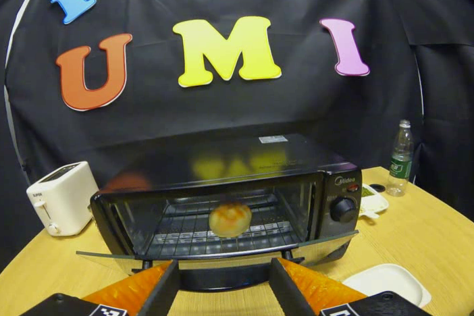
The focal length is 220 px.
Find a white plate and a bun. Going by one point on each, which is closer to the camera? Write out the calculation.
White plate: pixel (382, 278), depth: about 21.8 cm
Bun: pixel (229, 219), depth: about 30.7 cm
Compare the depths: 21.8 < 30.7
Answer: white plate
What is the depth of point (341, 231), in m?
0.242
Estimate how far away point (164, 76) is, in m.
0.595
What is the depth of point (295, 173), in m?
0.212
